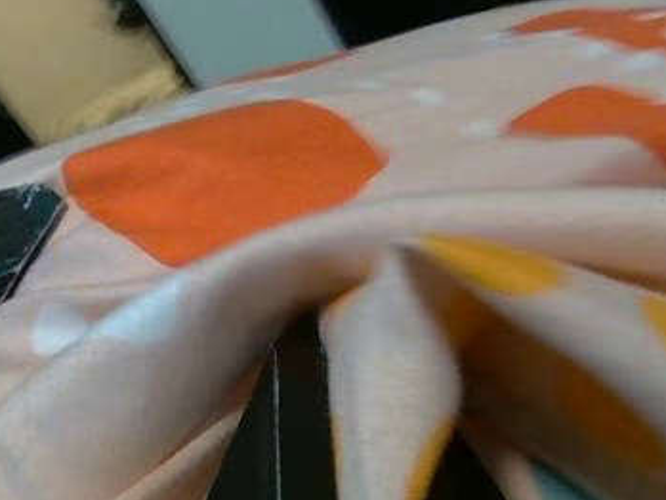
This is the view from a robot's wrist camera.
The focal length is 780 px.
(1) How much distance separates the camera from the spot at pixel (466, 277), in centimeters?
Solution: Looks like 7.7cm.
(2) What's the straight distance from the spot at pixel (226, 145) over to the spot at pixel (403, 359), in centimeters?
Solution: The distance is about 7.3cm.
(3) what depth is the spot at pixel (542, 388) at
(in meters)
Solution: 0.079m from the camera.
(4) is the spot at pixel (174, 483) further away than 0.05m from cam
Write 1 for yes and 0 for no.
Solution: 1
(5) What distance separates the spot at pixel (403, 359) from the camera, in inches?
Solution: I'd say 2.8in.
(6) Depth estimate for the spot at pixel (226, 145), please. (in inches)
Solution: 5.3in from the camera.
